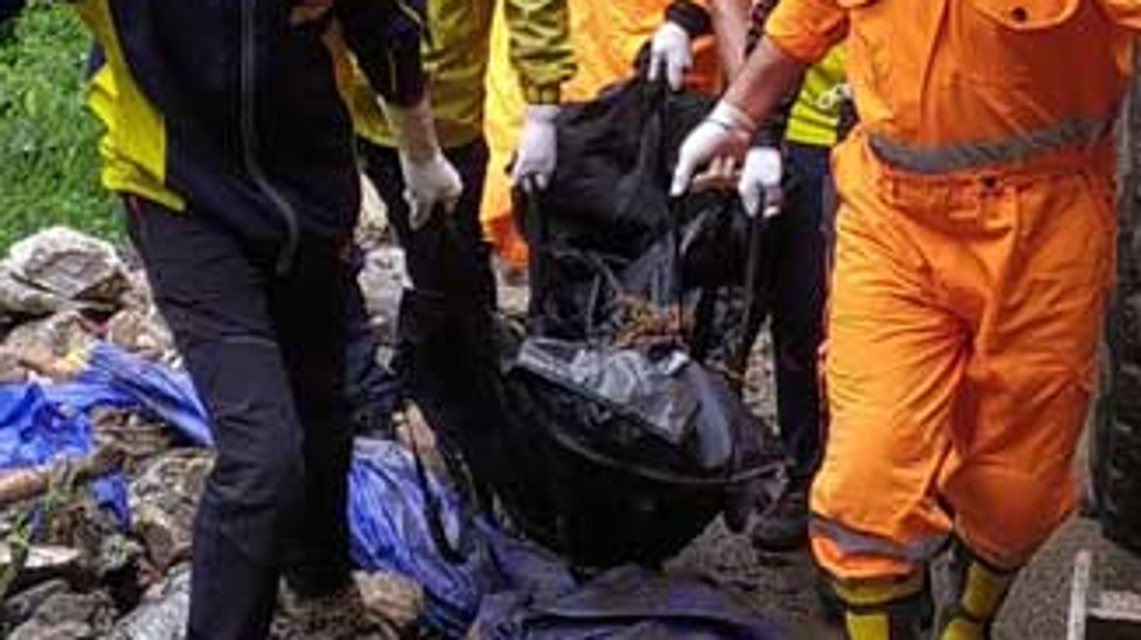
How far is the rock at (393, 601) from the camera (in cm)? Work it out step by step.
Edge pixels: (353, 578), (422, 613)
Actual size ≈ 14.6 cm
Size in pixels = √((422 − 353)² + (613 − 578)²) = 77 px
Focal length ≈ 2830 px
Depth = focal length × actual size / size in pixels = 2830 × 14.6 / 77 = 536.6 cm
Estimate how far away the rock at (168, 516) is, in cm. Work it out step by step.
Edge pixels: (184, 448), (156, 569)
Actual size ≈ 24.3 cm
Size in pixels = √((184 − 156)² + (569 − 448)²) = 124 px
Depth = focal length × actual size / size in pixels = 2830 × 24.3 / 124 = 554.6 cm
